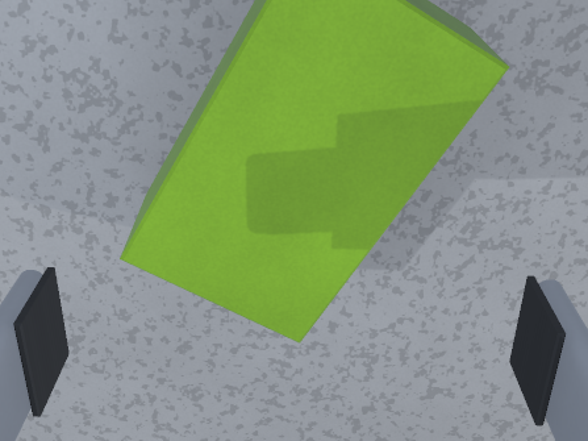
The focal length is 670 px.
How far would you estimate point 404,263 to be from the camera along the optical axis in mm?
198

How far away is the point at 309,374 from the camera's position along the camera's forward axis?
8.62 inches

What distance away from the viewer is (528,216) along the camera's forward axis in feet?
0.62

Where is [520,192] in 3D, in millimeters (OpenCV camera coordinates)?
(63, -8, 187)

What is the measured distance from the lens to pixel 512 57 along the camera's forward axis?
168 mm

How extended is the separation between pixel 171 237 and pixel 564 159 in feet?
0.35

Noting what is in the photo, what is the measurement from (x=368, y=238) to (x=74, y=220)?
3.44 inches

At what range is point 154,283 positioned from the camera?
0.20 meters

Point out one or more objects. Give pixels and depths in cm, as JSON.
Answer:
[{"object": "block", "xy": [309, 137], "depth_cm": 14.1}]

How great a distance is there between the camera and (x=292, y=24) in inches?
5.09

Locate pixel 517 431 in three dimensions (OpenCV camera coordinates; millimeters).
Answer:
(76, 71, 232)

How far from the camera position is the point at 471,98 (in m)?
0.14

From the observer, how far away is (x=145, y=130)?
0.18 m
